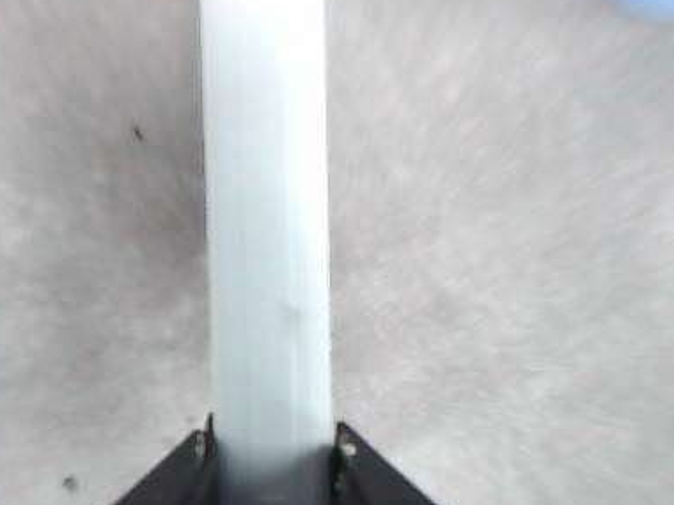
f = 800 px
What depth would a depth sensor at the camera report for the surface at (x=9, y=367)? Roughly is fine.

It's about 0.25 metres away.

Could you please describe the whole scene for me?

A long, pale, smooth bar runs from the top of the view down to the bottom, where dark gripper parts sit on either side of it. Behind it is a blurry, light grey-beige surface with a few small dark specks. A bit of something blue shows in the top right corner.

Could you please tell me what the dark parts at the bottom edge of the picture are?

They appear to be the fingers of the gripper that carries the camera.

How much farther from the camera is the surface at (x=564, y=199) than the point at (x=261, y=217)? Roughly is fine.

0.19 metres farther.

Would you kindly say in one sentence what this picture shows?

It shows a close-up of a long, pale bar between dark gripper fingers, above a blurry, light grey-beige surface.

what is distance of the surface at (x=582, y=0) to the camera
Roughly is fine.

0.32 metres, roughly.

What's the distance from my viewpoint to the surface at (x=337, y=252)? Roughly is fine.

Depth: 0.28 metres.

